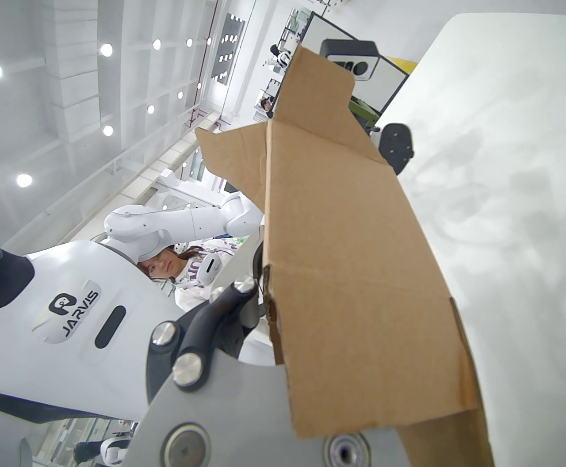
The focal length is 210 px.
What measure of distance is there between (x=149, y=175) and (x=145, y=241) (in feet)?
19.549

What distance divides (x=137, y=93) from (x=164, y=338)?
20.216 ft

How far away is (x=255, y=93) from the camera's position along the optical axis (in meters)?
6.109

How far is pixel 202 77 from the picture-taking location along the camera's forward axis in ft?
20.605

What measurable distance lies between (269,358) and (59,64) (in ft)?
17.526

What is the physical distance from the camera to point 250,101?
623.9 centimetres

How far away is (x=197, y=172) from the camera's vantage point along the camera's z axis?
20.459 ft

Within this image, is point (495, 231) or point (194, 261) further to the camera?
point (194, 261)

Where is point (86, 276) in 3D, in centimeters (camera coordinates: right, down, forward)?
(-32.1, 9.3, 33.2)

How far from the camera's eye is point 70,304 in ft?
0.959

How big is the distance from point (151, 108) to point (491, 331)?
6.588 meters

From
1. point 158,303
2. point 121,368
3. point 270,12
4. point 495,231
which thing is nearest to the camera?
point 495,231

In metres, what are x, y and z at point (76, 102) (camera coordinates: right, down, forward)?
(-3.755, -2.194, 3.607)

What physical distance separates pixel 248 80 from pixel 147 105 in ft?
9.329

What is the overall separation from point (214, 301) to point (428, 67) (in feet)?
1.910

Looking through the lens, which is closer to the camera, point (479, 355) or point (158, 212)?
point (479, 355)

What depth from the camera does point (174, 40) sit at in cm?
479.3

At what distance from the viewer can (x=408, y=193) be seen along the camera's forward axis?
1.192ft

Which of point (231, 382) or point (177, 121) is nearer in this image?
point (231, 382)

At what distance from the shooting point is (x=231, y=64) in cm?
601.6

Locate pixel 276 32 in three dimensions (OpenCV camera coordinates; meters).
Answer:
(-0.064, -4.808, 5.160)

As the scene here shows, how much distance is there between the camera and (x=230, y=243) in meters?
1.103

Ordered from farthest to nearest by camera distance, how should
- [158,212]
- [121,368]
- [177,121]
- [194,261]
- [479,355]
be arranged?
[177,121] → [194,261] → [158,212] → [121,368] → [479,355]
